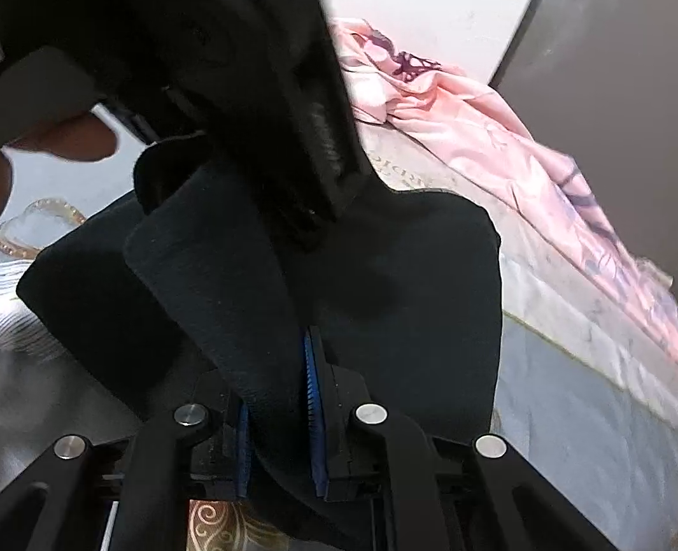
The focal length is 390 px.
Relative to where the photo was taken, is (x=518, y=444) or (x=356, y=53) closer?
(x=518, y=444)

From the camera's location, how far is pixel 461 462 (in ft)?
0.24

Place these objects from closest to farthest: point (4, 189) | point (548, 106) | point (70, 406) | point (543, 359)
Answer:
point (4, 189)
point (70, 406)
point (543, 359)
point (548, 106)

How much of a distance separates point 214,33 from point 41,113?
0.168 feet

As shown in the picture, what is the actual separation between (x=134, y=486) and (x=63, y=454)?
18mm

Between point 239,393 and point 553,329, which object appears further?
point 553,329

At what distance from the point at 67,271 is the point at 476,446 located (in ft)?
0.54

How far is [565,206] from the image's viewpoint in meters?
0.51

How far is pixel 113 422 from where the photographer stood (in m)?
0.14

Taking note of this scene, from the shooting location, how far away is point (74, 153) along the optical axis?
0.09 m

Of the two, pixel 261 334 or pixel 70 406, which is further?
pixel 70 406

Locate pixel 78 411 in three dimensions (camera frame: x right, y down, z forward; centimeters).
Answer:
(-11.0, 6.2, 13.6)

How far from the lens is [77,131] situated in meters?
0.08

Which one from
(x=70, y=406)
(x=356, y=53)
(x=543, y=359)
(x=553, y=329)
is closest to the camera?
(x=70, y=406)

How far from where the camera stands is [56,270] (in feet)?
0.45

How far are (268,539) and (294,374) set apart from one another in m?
0.10

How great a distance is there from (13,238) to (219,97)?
0.19 meters

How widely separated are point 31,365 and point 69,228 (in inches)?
3.85

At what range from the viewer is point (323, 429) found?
0.08m

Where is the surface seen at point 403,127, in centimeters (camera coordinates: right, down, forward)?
(9.7, -20.9, 53.0)

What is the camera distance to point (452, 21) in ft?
1.76

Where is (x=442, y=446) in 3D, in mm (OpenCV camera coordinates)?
(23, 36, 77)

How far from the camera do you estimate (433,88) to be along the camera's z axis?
1.760 feet
